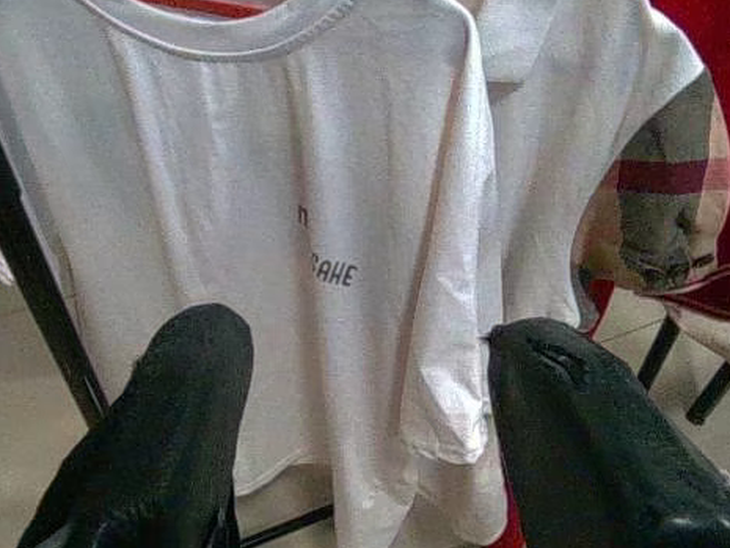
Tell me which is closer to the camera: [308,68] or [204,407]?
[204,407]

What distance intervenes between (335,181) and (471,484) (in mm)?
358

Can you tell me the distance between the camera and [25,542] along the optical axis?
5.9cm

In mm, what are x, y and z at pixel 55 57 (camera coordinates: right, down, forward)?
(-178, -125, 354)

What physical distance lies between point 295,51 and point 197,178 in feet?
0.34

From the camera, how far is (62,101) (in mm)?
372

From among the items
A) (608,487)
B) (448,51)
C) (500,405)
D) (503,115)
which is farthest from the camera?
(503,115)

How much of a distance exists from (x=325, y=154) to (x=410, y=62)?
67mm

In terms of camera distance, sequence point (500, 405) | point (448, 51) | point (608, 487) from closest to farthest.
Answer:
point (608, 487), point (500, 405), point (448, 51)

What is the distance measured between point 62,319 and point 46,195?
8.8 cm

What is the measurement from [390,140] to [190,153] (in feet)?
0.40

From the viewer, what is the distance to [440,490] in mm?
641

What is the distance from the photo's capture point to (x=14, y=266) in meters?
0.37

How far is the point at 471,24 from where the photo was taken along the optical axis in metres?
0.28

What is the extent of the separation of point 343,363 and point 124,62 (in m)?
0.23

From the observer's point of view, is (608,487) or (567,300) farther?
(567,300)

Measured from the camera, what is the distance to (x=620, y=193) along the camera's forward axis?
1.233ft

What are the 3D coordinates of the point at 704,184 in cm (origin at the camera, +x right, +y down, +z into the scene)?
(18.1, -4.8, 35.4)

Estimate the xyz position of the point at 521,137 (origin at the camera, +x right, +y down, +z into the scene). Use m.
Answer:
(0.092, -0.081, 0.386)

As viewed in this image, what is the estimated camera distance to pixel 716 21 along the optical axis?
36.1 centimetres

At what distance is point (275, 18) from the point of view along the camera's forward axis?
0.30 metres

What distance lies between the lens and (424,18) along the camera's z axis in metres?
0.28
